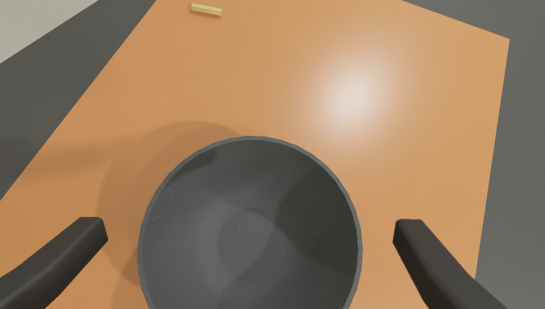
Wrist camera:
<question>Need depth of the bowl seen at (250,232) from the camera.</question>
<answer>0.224 metres</answer>
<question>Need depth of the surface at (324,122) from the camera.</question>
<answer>0.266 metres</answer>
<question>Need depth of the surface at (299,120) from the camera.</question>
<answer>0.265 metres</answer>
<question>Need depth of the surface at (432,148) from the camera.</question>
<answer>0.264 metres</answer>
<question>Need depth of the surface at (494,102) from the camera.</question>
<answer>0.286 metres</answer>
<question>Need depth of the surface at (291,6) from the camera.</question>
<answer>0.313 metres</answer>
